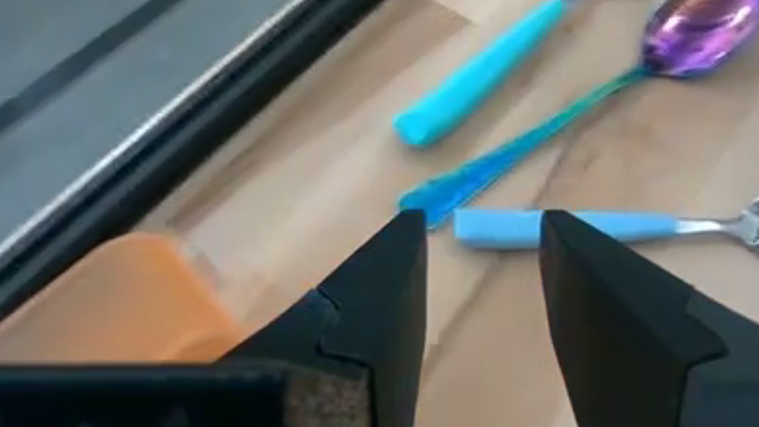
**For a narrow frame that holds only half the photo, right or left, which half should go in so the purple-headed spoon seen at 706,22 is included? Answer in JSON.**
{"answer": "right"}

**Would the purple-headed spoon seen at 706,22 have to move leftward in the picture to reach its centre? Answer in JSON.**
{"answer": "yes"}

